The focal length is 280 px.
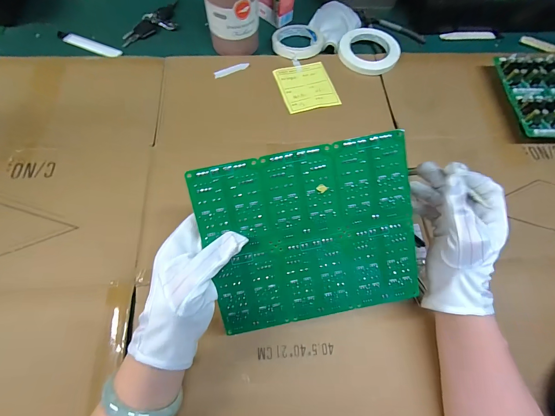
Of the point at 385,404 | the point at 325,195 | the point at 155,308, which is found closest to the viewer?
the point at 155,308

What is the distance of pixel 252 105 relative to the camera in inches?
19.45

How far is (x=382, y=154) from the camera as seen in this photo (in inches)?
10.41

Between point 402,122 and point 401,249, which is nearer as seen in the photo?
point 401,249

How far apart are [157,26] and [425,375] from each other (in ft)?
2.365

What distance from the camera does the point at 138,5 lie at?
588 millimetres

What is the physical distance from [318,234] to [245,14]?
1.308 ft

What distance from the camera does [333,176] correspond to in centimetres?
26.6

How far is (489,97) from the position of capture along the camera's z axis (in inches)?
19.46

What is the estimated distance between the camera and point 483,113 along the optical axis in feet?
1.596

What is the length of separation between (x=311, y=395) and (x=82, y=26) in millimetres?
752

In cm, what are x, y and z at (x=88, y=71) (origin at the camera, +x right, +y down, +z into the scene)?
(-33.5, -24.2, 49.0)

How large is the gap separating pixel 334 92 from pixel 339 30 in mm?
145

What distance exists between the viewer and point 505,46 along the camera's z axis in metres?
0.567

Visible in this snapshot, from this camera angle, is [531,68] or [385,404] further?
[531,68]

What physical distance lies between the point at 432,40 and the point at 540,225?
41.1cm

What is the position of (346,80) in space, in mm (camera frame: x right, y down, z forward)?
(125, -231, 501)

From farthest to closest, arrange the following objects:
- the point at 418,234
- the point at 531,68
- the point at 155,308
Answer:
the point at 531,68 → the point at 418,234 → the point at 155,308

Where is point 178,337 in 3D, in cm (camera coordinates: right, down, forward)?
(-8.4, 11.1, 23.7)

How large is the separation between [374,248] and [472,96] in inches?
16.04

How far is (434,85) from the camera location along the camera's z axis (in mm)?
513

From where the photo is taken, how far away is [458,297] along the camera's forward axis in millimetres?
274

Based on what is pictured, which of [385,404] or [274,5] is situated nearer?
[385,404]
